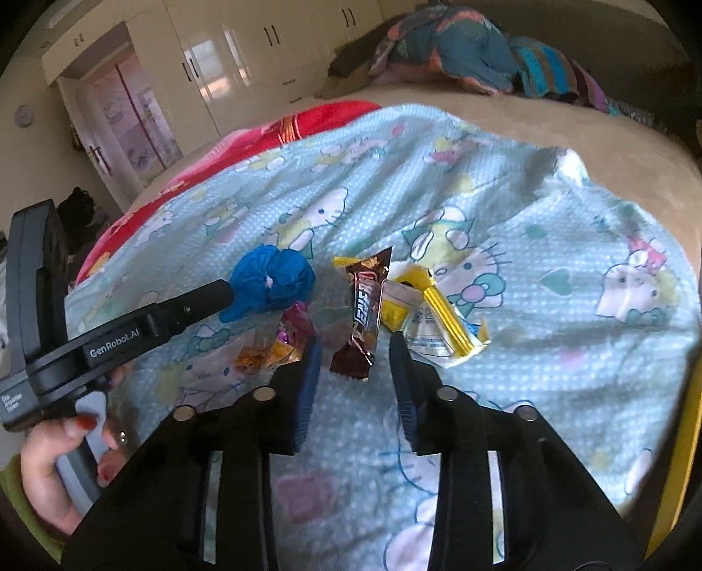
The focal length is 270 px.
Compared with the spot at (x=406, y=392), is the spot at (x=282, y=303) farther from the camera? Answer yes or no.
Yes.
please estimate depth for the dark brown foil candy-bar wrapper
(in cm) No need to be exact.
14
